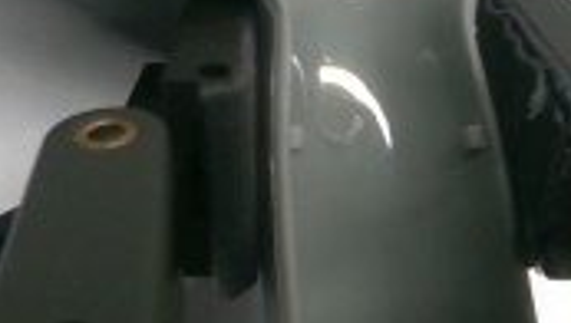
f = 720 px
* **farther from viewpoint the point at 127,196 vs the point at 500,4:** the point at 500,4
* **the point at 110,205 depth from viewpoint:** 6.3 cm
* **measured depth of the point at 288,298:** 7.9 cm
* **depth of the point at 470,196:** 8.4 cm
* **point-to-point distance the point at 288,298–the point at 500,4:** 4.5 cm
* **the point at 41,192 distance from lens:** 6.5 cm
